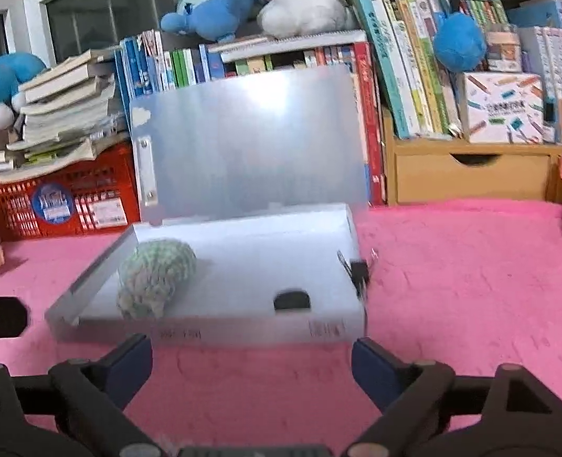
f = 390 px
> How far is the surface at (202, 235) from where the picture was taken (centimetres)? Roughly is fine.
Roughly 51 cm from the viewpoint.
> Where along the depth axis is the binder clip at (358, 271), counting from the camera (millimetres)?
Approximately 333 mm.
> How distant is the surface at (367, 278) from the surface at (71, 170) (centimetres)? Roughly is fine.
Best guess: 51 cm.
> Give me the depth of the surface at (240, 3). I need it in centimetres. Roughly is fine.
Approximately 52 cm.
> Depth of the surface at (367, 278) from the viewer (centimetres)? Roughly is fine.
Somewhere near 32 cm.
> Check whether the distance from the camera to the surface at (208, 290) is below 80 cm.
yes
